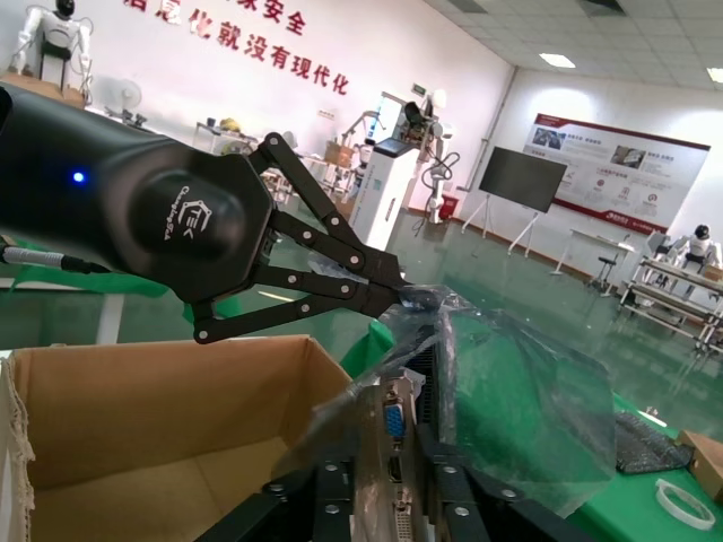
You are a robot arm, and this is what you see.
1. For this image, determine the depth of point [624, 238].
701.0 cm
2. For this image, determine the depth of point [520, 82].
793.5 cm
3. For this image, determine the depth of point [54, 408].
40.9 cm
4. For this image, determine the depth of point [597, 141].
723.2 cm
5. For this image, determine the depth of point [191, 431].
51.4 cm
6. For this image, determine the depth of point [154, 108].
551.0 cm
